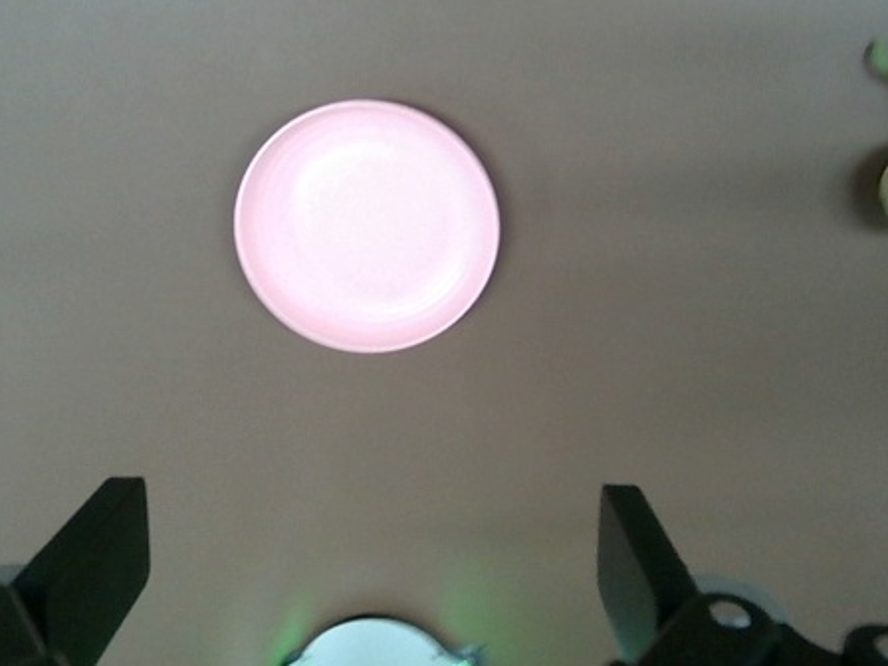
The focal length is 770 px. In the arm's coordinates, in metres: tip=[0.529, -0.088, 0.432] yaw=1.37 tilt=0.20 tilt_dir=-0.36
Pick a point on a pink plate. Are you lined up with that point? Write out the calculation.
Pink plate: pixel (367, 226)
Where the gripper would land: (426, 159)
Error right in the image ≈ -0.047 m
Error up in the image ≈ -0.054 m
Image right, in the arm's axes = (cos(yaw), sin(yaw)) = (cos(1.37), sin(1.37)) = (0.199, 0.980)
Image up, in the arm's axes = (-sin(yaw), cos(yaw)) = (-0.980, 0.199)
Move = error right · image right + error up · image up = -0.047 · (0.199, 0.980) + (-0.054) · (-0.980, 0.199) = (0.044, -0.057) m
Goal = tip + move = (0.529, -0.088) + (0.044, -0.057) = (0.573, -0.145) m
Length of the move = √(0.044² + (-0.057)²) = 0.072 m
Lined up (within 0.02 m)? 0.072 ≥ 0.02, so no
